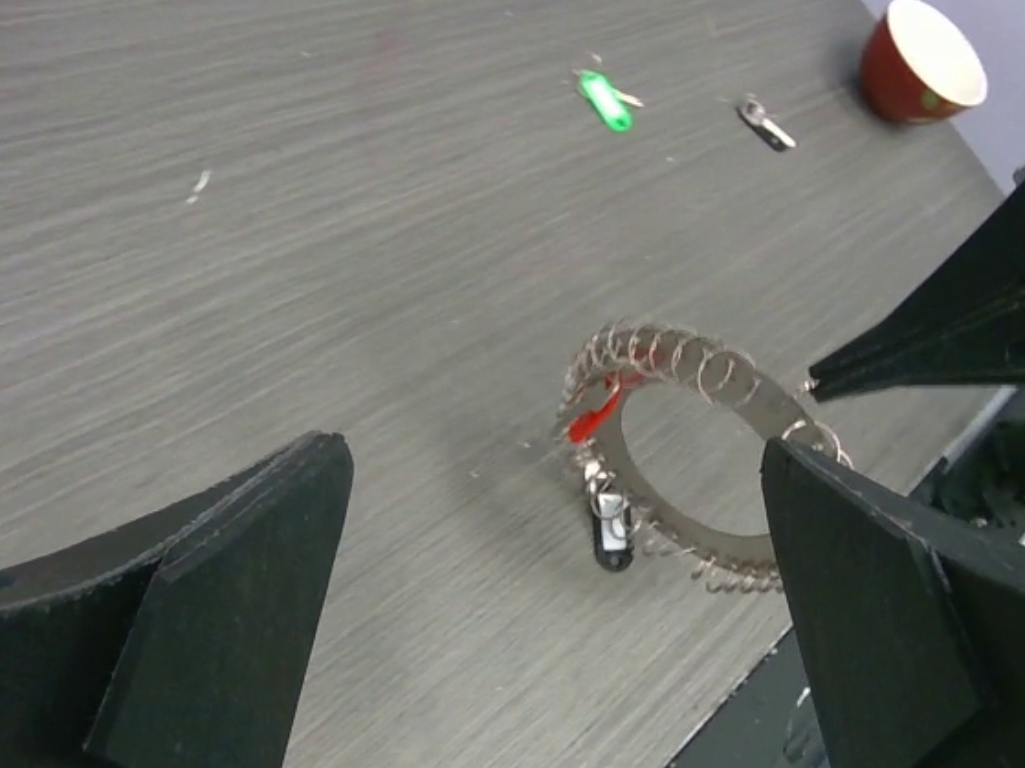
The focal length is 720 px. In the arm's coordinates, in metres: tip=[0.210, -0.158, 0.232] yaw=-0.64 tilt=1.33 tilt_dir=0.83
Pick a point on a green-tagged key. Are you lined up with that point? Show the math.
Green-tagged key: pixel (604, 98)
Spot straight below the gripper: (370, 579)
Offset right in the image ≈ 0.125 m
Offset up in the image ≈ 0.334 m
Image right, in the arm's axes = (cos(yaw), sin(yaw)) = (cos(-0.64), sin(-0.64)) = (0.802, -0.597)
Image up, in the arm's axes = (-sin(yaw), cos(yaw)) = (0.597, 0.802)
Move = offset right × image right + offset up × image up = 0.125 × (0.802, -0.597) + 0.334 × (0.597, 0.802) = (0.300, 0.193) m
Goal = tip + move = (0.210, -0.158) + (0.300, 0.193) = (0.510, 0.035) m
Distance to move = √(0.300² + 0.193²) = 0.357 m
Lined up (within 0.02 m)? 0.357 ≥ 0.02, so no
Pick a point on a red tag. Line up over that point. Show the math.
Red tag: pixel (596, 416)
Spot straight below the gripper: (370, 579)
Offset right in the image ≈ 0.080 m
Offset up in the image ≈ 0.065 m
Image right, in the arm's axes = (cos(yaw), sin(yaw)) = (cos(-0.64), sin(-0.64)) = (0.802, -0.597)
Image up, in the arm's axes = (-sin(yaw), cos(yaw)) = (0.597, 0.802)
Move = offset right × image right + offset up × image up = 0.080 × (0.802, -0.597) + 0.065 × (0.597, 0.802) = (0.103, 0.004) m
Goal = tip + move = (0.210, -0.158) + (0.103, 0.004) = (0.313, -0.154) m
Distance to move = √(0.103² + 0.004²) = 0.103 m
Lined up before moving (within 0.02 m)? 0.103 ≥ 0.02, so no
